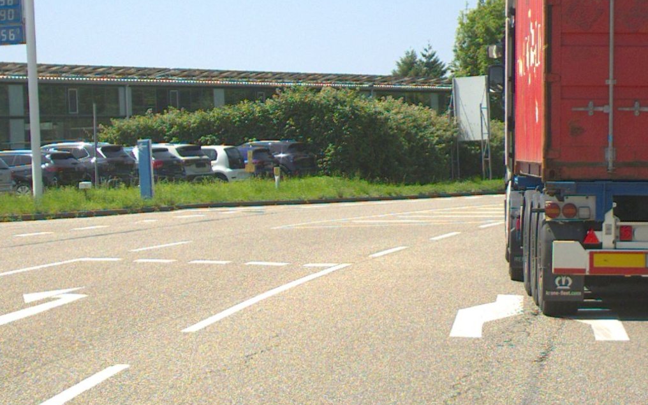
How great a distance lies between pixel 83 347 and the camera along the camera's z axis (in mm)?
17112

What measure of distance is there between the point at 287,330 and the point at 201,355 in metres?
2.45

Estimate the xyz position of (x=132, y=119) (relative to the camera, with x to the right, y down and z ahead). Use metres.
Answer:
(-6.64, -2.85, 75.80)

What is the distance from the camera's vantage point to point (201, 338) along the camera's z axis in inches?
707

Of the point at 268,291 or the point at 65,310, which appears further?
the point at 268,291

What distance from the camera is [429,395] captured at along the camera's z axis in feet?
46.6

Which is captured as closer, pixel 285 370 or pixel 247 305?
pixel 285 370

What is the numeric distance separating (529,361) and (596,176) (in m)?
3.20

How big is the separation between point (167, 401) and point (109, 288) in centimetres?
1020

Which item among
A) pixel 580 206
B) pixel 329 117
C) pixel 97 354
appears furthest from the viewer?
pixel 329 117

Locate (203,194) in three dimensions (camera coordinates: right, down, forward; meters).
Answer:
(-3.01, -0.19, 54.34)

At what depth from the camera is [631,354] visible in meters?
17.4

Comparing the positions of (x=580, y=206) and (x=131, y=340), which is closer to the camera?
(x=131, y=340)

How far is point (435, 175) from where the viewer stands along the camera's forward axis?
75.8 meters

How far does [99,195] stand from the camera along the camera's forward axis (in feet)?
167

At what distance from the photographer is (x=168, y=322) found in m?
19.4

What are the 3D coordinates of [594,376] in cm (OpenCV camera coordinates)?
(193, 123, 1558)

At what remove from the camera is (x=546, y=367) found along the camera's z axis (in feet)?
53.1

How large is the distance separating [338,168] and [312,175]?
101 inches

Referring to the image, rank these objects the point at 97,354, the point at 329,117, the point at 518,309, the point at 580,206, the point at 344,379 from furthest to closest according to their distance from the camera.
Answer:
1. the point at 329,117
2. the point at 518,309
3. the point at 580,206
4. the point at 97,354
5. the point at 344,379

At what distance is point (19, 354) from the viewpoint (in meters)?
16.4

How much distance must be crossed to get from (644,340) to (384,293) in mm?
5584

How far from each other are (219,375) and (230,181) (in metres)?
46.9
